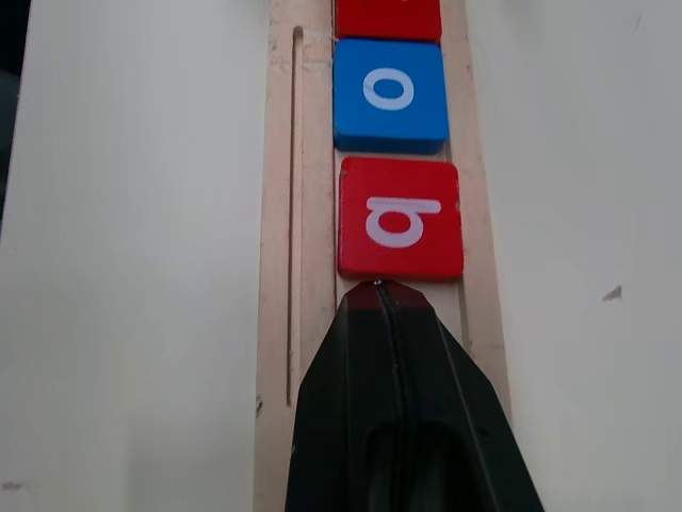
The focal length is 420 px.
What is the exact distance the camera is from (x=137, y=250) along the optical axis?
0.103 metres

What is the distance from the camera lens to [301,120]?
0.108 m

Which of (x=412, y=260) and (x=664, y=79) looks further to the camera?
(x=664, y=79)

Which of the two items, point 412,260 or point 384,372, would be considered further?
point 412,260

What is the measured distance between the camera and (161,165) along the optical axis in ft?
0.354

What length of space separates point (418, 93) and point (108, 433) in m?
0.108

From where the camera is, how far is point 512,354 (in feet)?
0.337

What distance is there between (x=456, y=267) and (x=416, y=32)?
0.064 metres

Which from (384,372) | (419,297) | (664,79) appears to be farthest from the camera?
(664,79)

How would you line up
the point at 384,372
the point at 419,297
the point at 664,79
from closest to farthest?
the point at 384,372
the point at 419,297
the point at 664,79

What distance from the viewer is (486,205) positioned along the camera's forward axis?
0.107m

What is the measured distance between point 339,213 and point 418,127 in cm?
3.0

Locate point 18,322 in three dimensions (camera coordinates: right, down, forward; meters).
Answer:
(-0.073, 0.015, 0.096)

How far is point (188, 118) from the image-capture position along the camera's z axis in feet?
0.365

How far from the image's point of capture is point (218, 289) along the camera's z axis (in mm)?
101

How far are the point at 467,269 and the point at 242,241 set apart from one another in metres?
0.055

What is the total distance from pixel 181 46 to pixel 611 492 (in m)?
0.158

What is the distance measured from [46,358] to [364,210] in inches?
3.16

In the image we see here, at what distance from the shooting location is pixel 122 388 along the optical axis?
0.094 m

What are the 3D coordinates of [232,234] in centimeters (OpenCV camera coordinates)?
(-2.5, -0.5, 10.4)

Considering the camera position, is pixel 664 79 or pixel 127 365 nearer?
pixel 127 365

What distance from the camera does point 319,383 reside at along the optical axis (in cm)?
7.0

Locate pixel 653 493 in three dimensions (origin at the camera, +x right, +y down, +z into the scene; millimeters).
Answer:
(75, 56, 98)
